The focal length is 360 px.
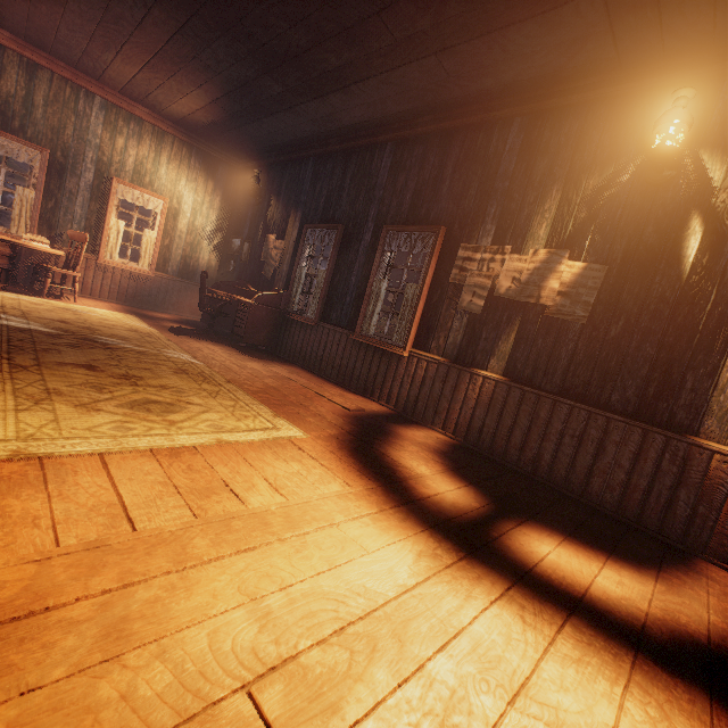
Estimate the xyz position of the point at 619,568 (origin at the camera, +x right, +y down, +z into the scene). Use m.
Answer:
(1.58, 1.27, 2.26)

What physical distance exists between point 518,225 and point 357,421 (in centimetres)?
279

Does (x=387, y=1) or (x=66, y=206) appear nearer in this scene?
(x=387, y=1)

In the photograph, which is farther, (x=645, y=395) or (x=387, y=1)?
(x=387, y=1)

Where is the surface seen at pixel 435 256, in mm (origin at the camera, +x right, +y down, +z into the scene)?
(911, -1377, 4664)

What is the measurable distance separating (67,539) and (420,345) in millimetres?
3978

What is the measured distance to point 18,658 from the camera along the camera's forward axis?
0.92 meters

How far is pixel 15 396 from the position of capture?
2209 millimetres

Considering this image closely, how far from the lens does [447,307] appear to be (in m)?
4.53

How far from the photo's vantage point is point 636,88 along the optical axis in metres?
3.33

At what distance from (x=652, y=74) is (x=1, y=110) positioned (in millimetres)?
9180

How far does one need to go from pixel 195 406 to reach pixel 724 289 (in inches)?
168

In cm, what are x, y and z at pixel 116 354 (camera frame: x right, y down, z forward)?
(-251, -10, 370)

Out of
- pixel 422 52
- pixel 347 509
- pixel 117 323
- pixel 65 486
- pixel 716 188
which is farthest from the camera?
pixel 117 323

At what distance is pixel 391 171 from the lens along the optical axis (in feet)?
17.8

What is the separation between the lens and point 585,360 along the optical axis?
346 centimetres

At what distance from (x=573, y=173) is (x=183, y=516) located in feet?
14.6

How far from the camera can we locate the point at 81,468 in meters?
1.76

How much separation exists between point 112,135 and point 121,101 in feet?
2.14

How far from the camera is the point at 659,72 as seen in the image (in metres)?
3.25

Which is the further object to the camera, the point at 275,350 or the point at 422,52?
the point at 275,350

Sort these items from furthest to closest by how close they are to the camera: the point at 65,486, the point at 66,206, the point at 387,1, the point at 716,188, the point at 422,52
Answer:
1. the point at 66,206
2. the point at 422,52
3. the point at 387,1
4. the point at 716,188
5. the point at 65,486

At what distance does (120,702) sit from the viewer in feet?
2.90
